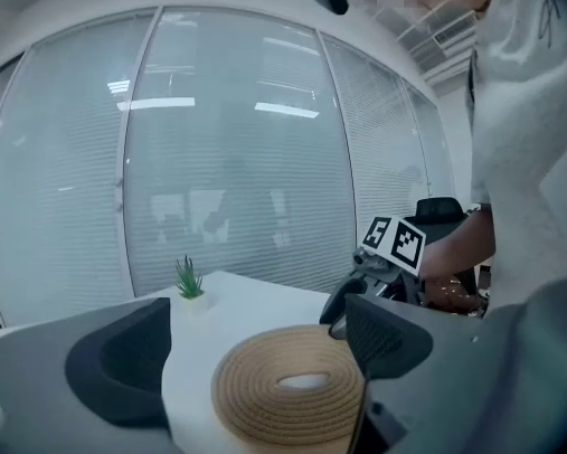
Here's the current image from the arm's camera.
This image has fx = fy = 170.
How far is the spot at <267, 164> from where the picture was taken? 69.8 cm
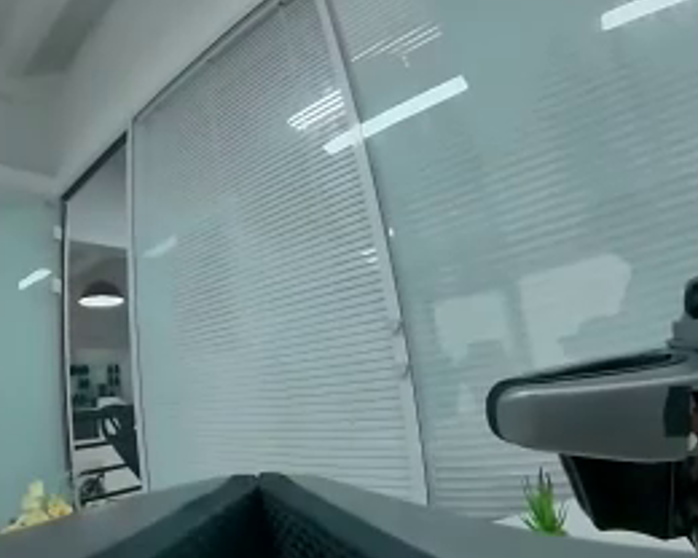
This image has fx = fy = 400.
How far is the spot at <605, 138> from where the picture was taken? 74.1 cm
